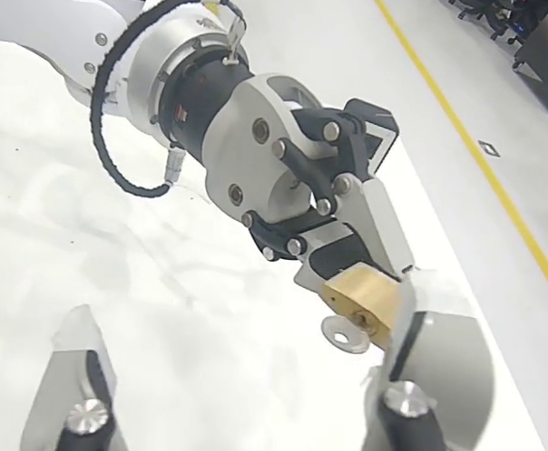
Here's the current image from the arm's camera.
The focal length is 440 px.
I'd like to know the distance between the surface at (53,131) and the surface at (268,55). Answer in metres. A rough figure will do.
2.10

Relative to the camera, is the surface at (288,16) farther off than the surface at (135,314)? Write 1 for yes and 0 for no.
1

Please compute the straight-line distance between the surface at (181,73) and the surface at (288,16). Answer in metres. A rough figure will do.
2.85

Can you tell if the surface at (268,55) is more than 6 metres away from the camera? Write 1 for yes and 0 for no.
0

The surface at (21,268) from the surface at (135,314), distance, in metres? A rough figure will do.
0.10

Does the surface at (181,73) appear closer to the camera than the surface at (21,268) in this picture? Write 1 for yes and 0 for no.
1

